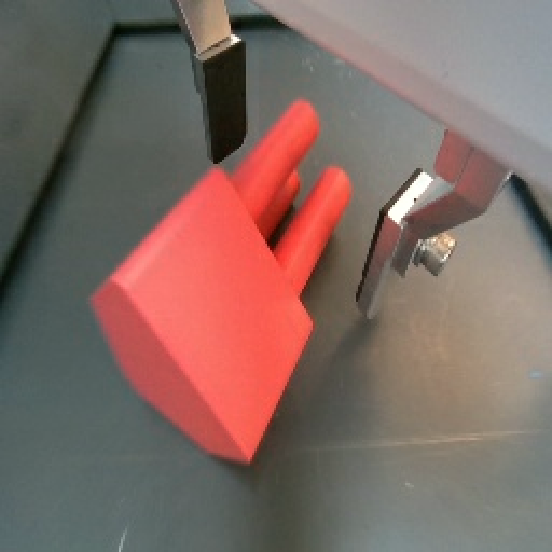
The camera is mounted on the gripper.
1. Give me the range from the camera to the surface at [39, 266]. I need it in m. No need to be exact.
Depth: 0.16 m.
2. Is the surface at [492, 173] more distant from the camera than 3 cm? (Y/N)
Y
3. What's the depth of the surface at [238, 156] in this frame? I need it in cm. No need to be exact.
Roughly 19 cm from the viewpoint.
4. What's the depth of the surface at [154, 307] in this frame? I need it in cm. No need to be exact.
Approximately 8 cm.
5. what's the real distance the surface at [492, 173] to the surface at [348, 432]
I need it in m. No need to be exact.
I'd say 0.07 m.
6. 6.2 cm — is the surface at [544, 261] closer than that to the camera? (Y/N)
N
